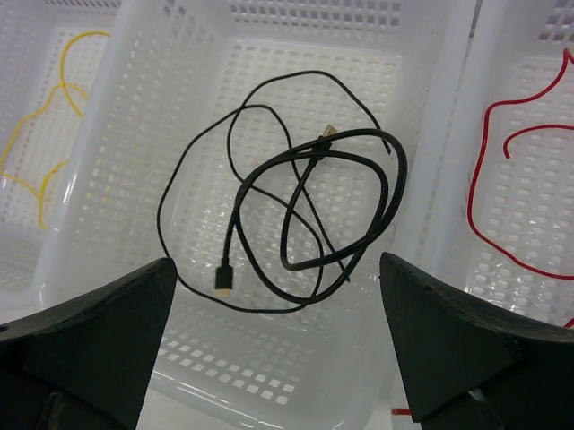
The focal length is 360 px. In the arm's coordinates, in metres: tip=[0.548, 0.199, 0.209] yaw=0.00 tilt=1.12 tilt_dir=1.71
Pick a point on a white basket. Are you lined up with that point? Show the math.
White basket: pixel (182, 62)
Where the gripper would land, going straight down: (336, 280)
Offset right in the picture: about -0.132 m
Offset up in the picture: about 0.205 m
Picture right, in the arm's axes = (cos(yaw), sin(yaw)) = (cos(0.00), sin(0.00)) = (1.000, 0.000)
Picture up, in the arm's axes = (-sin(yaw), cos(yaw)) = (0.000, 1.000)
Move = offset right * picture right + offset up * picture up = -0.132 * (1.000, 0.000) + 0.205 * (0.000, 1.000) = (-0.132, 0.205) m
Goal = tip + move = (0.548, 0.199) + (-0.132, 0.205) = (0.416, 0.404) m
Length of the move = sqrt((-0.132)^2 + 0.205^2) = 0.244 m
Lined up (within 0.02 m)? 0.244 >= 0.02, so no
